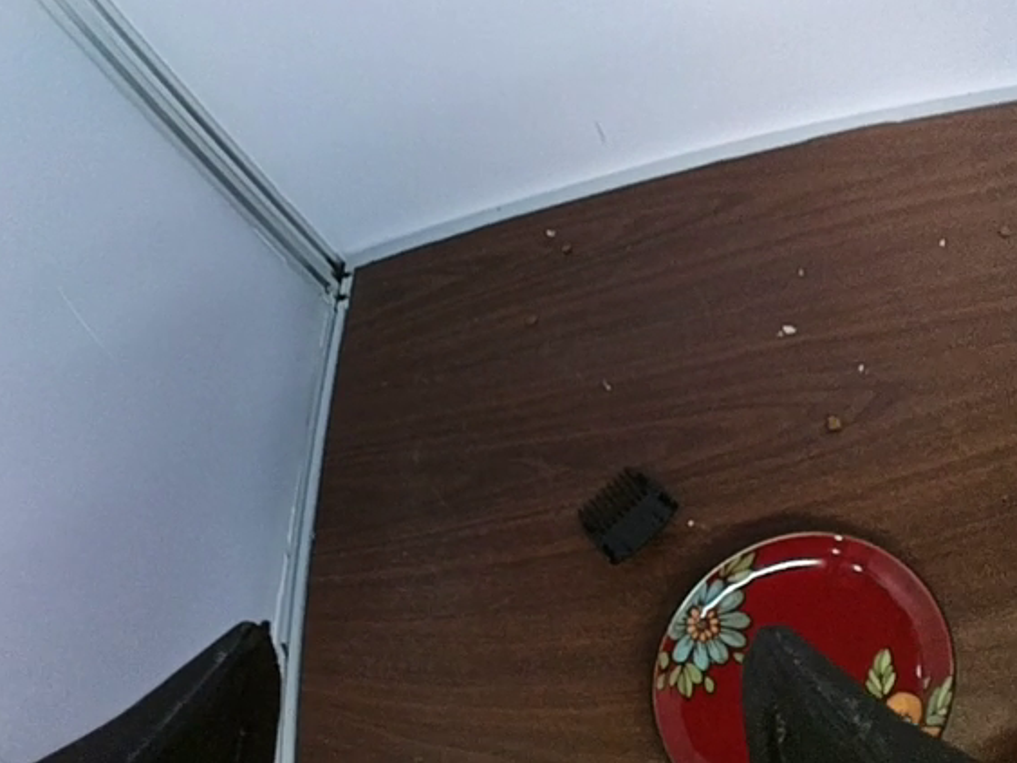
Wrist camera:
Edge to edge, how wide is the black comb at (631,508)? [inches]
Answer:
Looks like 2.0 inches.
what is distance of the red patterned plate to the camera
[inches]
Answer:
Approximately 10.5 inches.
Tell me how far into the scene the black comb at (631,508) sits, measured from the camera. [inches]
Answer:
I'd say 13.5 inches.
